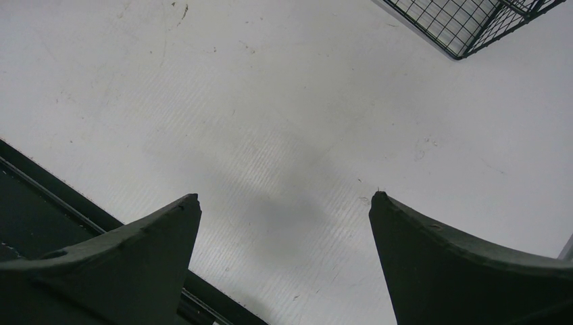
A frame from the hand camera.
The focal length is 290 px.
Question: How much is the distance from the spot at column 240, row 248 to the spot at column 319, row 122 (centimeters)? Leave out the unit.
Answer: 16.0

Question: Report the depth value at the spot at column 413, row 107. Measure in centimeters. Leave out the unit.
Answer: 31.8

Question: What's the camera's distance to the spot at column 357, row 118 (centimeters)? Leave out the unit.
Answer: 31.8

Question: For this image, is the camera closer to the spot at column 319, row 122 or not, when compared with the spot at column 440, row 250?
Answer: nope

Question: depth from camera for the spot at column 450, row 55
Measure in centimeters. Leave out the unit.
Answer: 32.0

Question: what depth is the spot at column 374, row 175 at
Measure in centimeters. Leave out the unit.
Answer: 31.5

